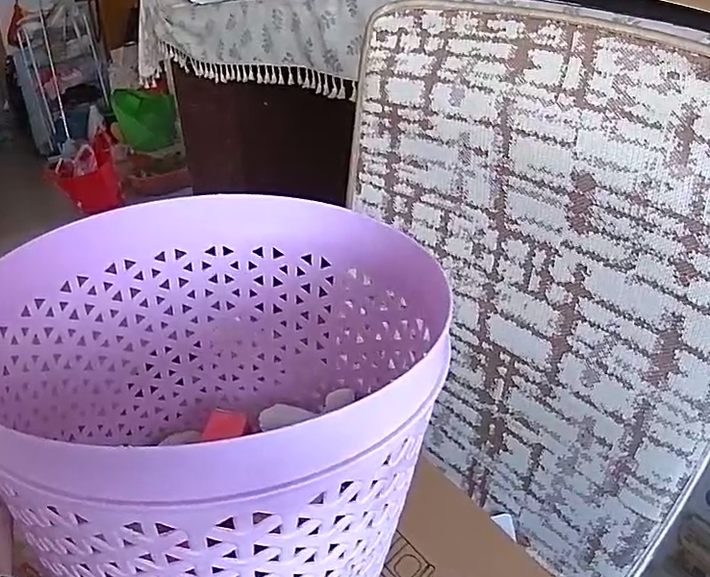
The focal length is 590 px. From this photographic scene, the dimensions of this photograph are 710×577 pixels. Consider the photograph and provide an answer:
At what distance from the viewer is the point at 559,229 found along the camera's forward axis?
0.434 meters

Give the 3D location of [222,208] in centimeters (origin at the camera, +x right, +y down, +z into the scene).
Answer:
(-7.2, -4.6, 32.5)

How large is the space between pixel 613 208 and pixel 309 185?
131.0 cm

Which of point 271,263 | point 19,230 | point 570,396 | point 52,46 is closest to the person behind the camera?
point 271,263

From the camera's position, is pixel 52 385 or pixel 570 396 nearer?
pixel 52 385

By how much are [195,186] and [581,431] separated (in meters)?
1.561

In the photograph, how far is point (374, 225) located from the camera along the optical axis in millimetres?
293

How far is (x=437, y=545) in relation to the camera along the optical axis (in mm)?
419

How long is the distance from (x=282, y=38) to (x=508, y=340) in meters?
0.891

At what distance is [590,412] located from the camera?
0.429 m

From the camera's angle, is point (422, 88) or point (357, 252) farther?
point (422, 88)

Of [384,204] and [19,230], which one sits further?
[19,230]

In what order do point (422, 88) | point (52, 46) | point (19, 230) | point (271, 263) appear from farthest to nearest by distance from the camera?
point (52, 46)
point (19, 230)
point (422, 88)
point (271, 263)

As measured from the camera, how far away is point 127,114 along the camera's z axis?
2.823m

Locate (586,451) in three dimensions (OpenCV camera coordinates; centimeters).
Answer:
(19.0, 11.9, 43.7)

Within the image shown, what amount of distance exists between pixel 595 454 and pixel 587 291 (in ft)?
0.410

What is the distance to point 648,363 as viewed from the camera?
38.9 centimetres

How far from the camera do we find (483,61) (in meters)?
0.462

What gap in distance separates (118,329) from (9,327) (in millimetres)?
77

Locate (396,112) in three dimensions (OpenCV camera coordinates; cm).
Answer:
(4.4, -16.7, 54.0)

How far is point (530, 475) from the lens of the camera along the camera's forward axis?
0.484 metres

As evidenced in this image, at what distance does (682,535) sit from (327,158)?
4.200 feet

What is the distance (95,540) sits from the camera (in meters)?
0.160
